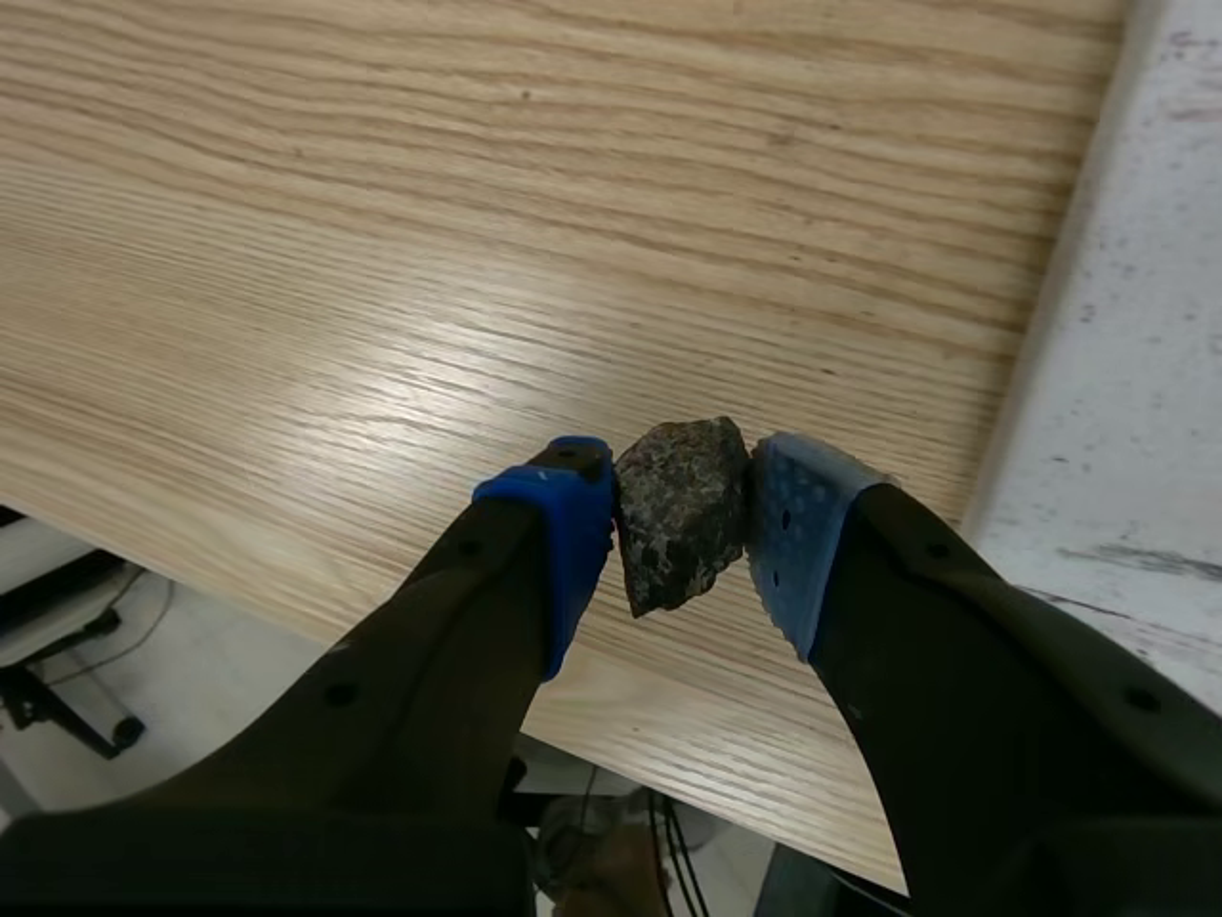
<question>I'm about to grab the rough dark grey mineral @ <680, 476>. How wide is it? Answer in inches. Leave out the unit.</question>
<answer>1.0</answer>
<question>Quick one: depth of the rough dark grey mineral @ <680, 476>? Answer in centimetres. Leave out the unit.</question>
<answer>12.8</answer>
